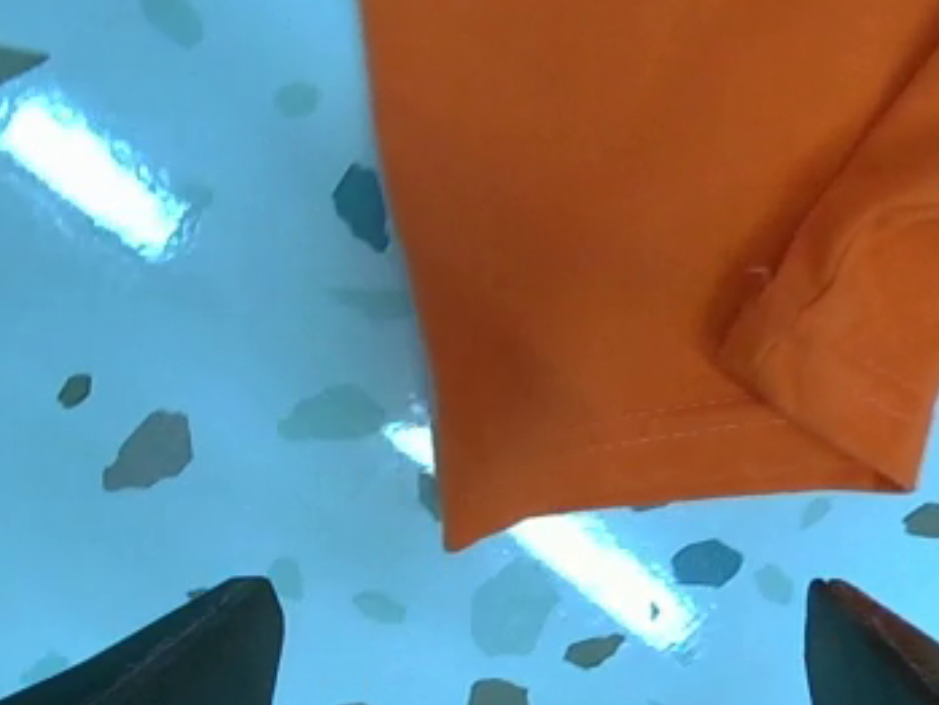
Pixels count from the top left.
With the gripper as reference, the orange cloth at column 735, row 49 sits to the right.
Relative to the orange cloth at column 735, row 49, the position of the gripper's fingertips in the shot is lower.
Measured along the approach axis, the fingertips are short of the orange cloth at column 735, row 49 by 10 centimeters.
